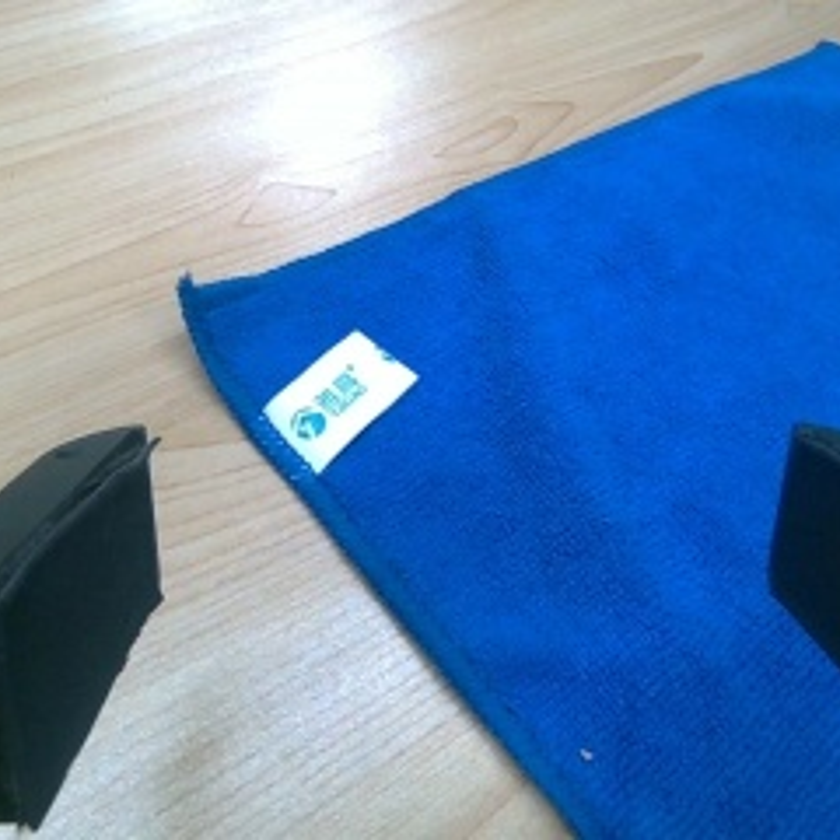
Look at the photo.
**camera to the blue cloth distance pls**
Maybe 230 mm.

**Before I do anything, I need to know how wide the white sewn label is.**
Somewhere near 20 mm.

